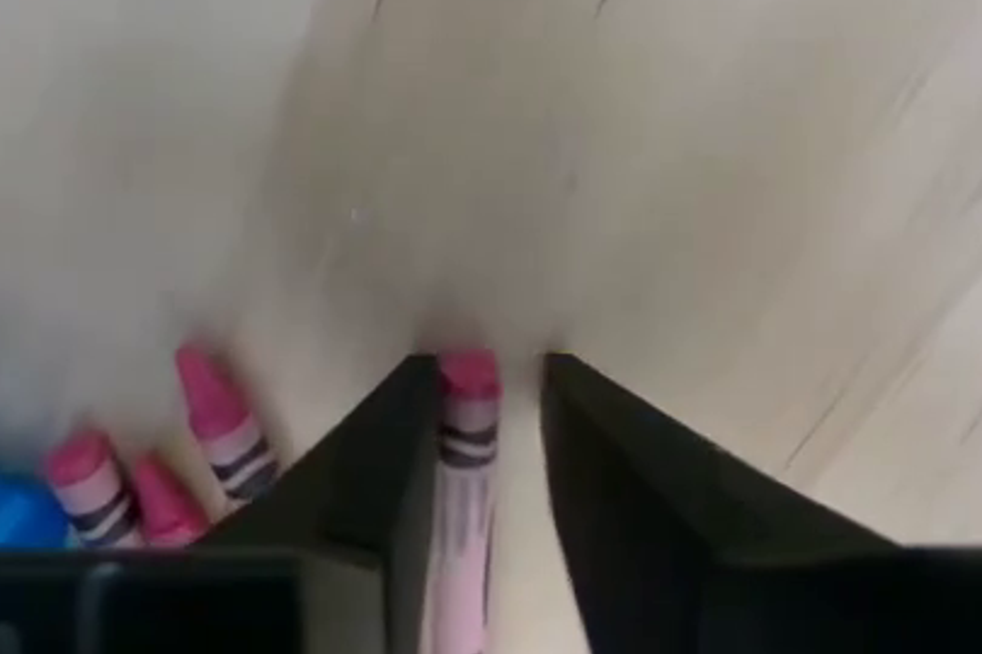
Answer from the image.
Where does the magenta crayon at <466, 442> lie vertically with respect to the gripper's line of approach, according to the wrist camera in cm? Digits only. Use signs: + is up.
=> -0.8
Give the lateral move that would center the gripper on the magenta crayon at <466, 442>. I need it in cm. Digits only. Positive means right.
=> -0.4
